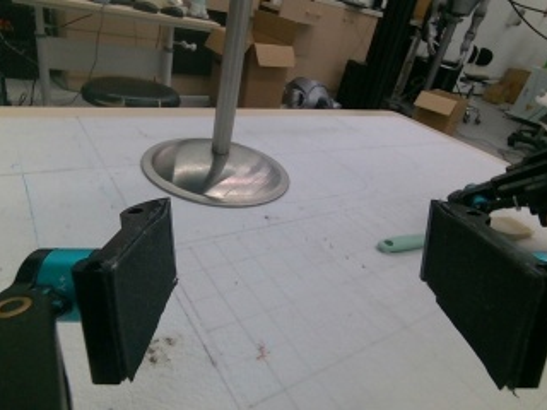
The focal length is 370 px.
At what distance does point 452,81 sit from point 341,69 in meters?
1.112

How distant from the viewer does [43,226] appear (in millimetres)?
255

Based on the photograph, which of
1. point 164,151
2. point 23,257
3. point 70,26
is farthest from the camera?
point 70,26

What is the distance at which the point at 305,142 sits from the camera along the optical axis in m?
0.505

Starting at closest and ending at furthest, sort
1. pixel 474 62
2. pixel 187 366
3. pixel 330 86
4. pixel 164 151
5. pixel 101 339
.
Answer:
pixel 101 339, pixel 187 366, pixel 164 151, pixel 330 86, pixel 474 62

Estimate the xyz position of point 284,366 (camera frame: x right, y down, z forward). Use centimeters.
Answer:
(0.6, 8.7, 20.0)

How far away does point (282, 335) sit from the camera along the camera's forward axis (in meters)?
0.216

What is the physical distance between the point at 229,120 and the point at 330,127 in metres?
0.274

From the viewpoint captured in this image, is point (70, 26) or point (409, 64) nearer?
point (70, 26)

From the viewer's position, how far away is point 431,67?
3428 millimetres

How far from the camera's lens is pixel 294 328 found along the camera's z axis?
22.3 cm

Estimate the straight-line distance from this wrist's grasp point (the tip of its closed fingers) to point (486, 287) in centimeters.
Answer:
5.2

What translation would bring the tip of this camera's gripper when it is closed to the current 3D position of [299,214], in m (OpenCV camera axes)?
(0.017, 0.001, 0.225)

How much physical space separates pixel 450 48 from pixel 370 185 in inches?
148.89

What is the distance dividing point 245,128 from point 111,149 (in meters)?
0.189

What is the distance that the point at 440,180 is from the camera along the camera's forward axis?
1.603ft

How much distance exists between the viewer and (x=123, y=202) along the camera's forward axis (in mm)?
299

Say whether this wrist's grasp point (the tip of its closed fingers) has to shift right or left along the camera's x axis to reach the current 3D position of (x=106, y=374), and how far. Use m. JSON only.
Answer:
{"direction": "left", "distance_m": 0.038}

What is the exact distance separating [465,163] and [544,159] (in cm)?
24.3

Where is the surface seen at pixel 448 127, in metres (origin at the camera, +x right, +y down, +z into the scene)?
(1.363, -0.606, 2.916)

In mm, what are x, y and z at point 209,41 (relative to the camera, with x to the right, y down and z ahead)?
(-416, -1056, 2381)

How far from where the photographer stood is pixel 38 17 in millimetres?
1619

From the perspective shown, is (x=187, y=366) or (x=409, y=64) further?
(x=409, y=64)

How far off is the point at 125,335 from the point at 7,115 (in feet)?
1.432

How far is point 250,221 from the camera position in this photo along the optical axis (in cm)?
31.3

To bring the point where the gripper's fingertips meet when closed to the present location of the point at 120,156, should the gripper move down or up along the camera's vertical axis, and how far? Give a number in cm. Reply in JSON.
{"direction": "up", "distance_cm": 5.6}

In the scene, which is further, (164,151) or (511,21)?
(511,21)
